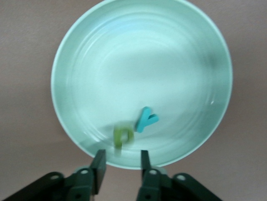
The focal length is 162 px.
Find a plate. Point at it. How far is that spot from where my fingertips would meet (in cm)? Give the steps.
Where the fingertips would meet: pixel (123, 159), depth ≈ 16.4 cm
Plate: pixel (104, 63), depth ≈ 18.3 cm
Forward = object depth - fingertip depth = 18.3 - 16.4 = 1.9 cm
Right of the fingertips ≈ -2.3 cm
Down from the fingertips ≈ -10.2 cm
Straight-line distance = √(forward² + right² + down²) = √(1.9² + (-2.3)² + (-10.2)²) = 10.6 cm
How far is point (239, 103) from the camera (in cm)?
22.0
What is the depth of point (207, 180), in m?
0.258
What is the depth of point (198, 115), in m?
0.208
